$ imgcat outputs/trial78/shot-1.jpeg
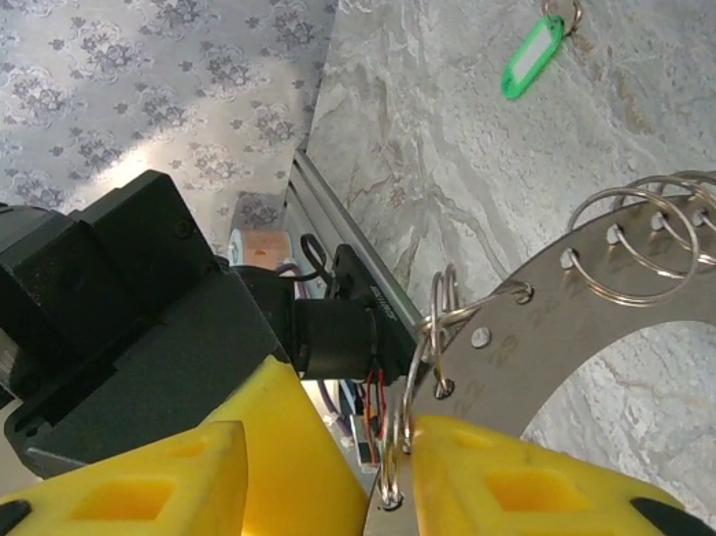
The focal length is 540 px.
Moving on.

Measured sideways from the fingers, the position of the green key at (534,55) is 10.8 cm right.
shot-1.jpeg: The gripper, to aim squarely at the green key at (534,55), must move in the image up.
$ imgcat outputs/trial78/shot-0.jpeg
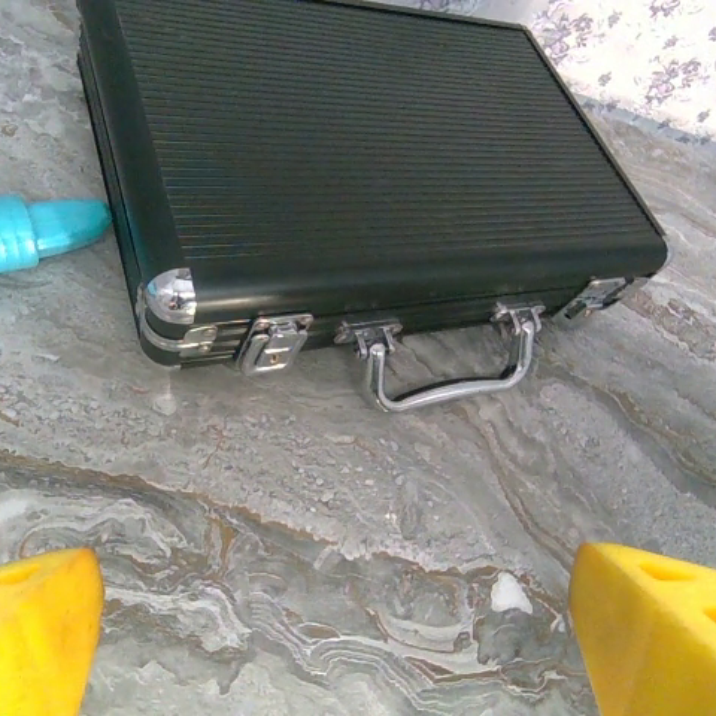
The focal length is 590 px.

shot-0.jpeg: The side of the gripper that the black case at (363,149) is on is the right.
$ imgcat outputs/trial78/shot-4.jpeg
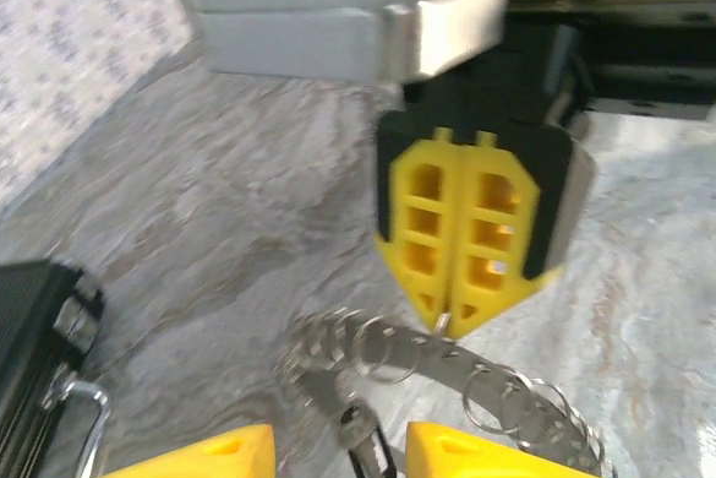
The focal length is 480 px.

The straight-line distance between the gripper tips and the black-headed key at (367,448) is 14.8 cm.
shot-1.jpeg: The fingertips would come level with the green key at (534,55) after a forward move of 21.9 cm.
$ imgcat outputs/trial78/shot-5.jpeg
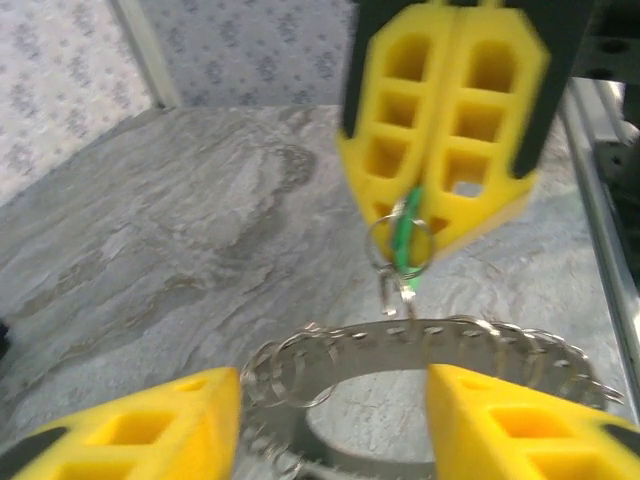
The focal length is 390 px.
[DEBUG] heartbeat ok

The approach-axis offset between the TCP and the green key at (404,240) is 2.2 cm.
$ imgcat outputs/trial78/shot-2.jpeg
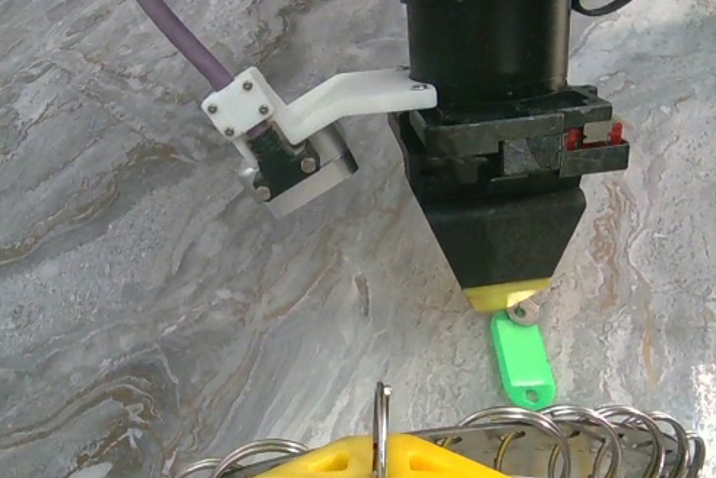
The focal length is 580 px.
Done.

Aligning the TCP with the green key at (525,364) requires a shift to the right.
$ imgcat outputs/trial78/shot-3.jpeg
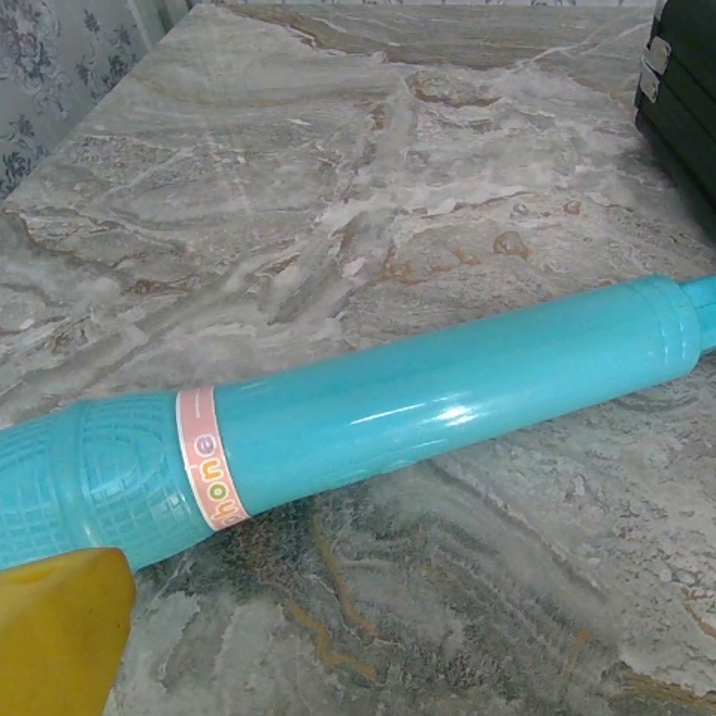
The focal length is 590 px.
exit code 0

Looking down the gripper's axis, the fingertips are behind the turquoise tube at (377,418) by 5.6 cm.
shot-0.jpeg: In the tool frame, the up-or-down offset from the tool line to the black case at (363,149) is 4.1 cm up.
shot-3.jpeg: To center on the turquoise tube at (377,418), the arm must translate left.
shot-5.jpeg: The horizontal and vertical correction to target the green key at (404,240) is 1.9 cm right and 2.9 cm up.
